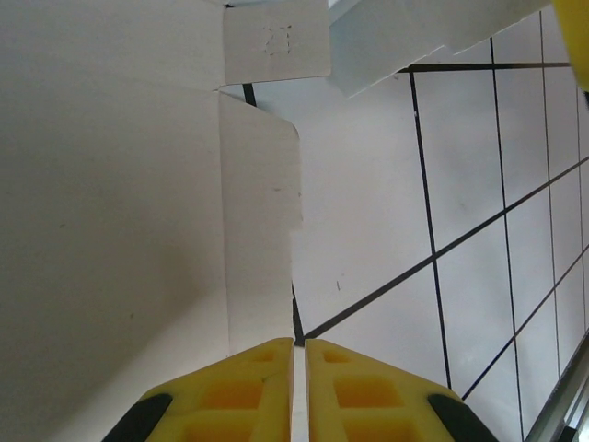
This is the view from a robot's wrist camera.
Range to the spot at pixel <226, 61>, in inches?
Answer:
4.6 inches
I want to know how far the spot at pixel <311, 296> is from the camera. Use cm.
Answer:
14.3 centimetres
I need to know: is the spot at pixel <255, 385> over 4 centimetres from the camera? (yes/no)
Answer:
Yes
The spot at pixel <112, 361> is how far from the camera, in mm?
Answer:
98 millimetres
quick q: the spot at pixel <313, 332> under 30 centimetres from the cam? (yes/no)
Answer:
Yes
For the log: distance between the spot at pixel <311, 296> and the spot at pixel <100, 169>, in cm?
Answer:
8.7 centimetres
